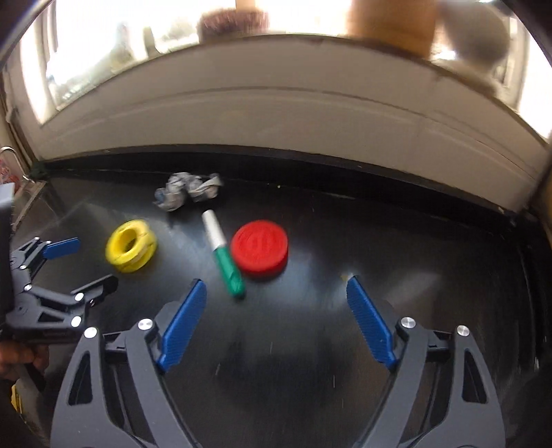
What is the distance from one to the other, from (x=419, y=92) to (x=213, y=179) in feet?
0.762

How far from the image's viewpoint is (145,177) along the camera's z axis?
0.277 metres

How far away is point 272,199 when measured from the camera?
0.769 feet

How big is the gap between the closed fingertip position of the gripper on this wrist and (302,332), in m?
0.052

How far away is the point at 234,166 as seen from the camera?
0.244 m

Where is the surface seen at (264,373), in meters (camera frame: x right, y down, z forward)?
(-0.010, 0.108, 0.130)

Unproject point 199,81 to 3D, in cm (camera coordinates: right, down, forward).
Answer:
(-8.4, -15.6, 17.7)

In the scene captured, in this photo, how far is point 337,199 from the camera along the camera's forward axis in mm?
232

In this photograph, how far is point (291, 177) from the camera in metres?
0.236

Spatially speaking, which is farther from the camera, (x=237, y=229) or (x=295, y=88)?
(x=237, y=229)

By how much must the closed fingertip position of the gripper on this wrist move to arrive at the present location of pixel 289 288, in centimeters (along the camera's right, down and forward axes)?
(0.9, 1.5, 4.3)

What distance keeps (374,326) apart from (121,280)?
0.229 m

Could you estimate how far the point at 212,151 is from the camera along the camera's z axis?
0.779ft

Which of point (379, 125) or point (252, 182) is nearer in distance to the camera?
point (379, 125)

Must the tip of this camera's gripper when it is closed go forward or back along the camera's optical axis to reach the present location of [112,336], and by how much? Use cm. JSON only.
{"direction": "back", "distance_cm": 6.7}

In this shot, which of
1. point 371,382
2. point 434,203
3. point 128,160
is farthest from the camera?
point 128,160

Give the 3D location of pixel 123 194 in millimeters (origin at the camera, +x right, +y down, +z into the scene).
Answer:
(-233, -49, 256)

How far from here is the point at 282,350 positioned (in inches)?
5.54

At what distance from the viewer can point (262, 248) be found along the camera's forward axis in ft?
0.593

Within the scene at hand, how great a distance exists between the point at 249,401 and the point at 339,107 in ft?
0.854

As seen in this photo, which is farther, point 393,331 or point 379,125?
point 379,125

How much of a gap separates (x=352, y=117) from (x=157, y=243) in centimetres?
23.8

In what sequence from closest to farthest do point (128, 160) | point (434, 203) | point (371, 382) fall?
1. point (371, 382)
2. point (434, 203)
3. point (128, 160)

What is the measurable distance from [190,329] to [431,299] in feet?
0.661

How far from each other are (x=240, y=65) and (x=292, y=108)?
0.226ft

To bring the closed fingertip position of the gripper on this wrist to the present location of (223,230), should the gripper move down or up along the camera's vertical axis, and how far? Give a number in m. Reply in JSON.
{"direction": "up", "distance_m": 0.033}

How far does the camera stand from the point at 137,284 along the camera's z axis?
17.3cm
